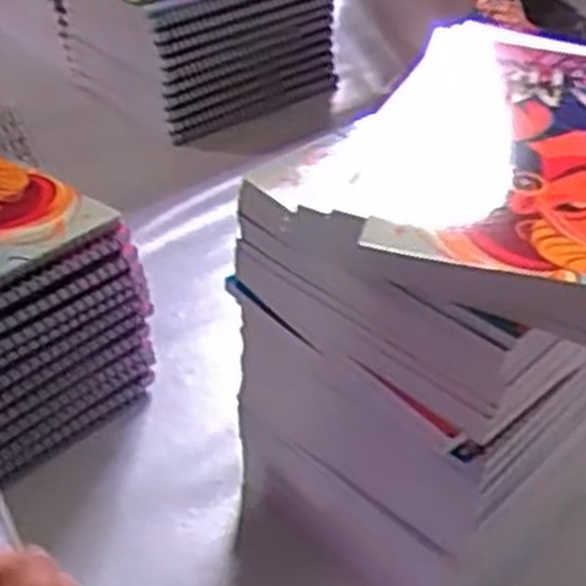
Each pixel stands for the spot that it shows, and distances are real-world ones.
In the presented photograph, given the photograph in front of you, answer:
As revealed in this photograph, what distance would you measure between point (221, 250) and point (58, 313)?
221mm

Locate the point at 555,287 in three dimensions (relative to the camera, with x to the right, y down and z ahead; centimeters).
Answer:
(9.0, -0.2, 33.3)

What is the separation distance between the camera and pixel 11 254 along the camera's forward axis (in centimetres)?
50.2

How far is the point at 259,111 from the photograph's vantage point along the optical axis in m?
0.845

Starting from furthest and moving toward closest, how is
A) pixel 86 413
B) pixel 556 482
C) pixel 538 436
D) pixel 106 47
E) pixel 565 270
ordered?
1. pixel 106 47
2. pixel 86 413
3. pixel 556 482
4. pixel 538 436
5. pixel 565 270

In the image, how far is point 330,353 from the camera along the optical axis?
1.456 feet

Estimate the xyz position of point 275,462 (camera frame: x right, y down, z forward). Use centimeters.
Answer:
(-0.9, 8.9, 51.9)

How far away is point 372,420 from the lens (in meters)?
0.442

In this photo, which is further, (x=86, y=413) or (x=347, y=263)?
(x=86, y=413)

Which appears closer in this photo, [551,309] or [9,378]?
[551,309]

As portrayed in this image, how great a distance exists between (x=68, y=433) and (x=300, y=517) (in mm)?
145

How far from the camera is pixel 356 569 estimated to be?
497 mm

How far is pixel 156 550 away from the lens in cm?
51.0

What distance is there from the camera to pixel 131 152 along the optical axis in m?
0.857

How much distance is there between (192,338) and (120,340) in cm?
8.3

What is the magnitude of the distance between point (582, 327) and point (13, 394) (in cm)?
30.8

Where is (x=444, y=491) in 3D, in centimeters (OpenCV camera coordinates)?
(6.6, 8.7, 42.8)

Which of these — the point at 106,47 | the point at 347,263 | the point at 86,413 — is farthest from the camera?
the point at 106,47

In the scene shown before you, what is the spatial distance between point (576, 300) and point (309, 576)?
0.242 metres

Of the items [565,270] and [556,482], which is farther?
[556,482]

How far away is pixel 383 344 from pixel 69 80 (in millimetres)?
589

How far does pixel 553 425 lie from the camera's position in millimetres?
460

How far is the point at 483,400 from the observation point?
1.239ft
